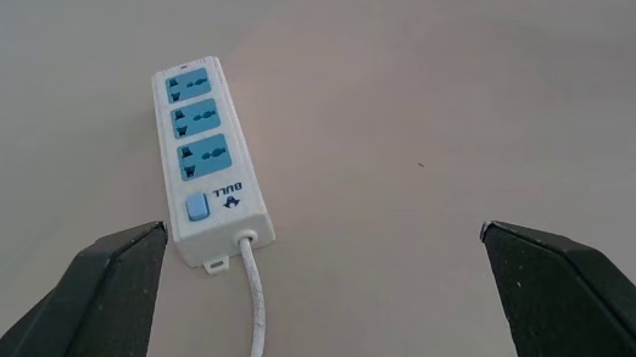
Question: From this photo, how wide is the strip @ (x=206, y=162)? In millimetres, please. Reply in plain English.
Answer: Width-wise, the strip @ (x=206, y=162) comes in at 50 mm.

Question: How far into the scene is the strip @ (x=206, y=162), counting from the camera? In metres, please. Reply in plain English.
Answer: Looking through the camera, the strip @ (x=206, y=162) is about 0.279 m away.

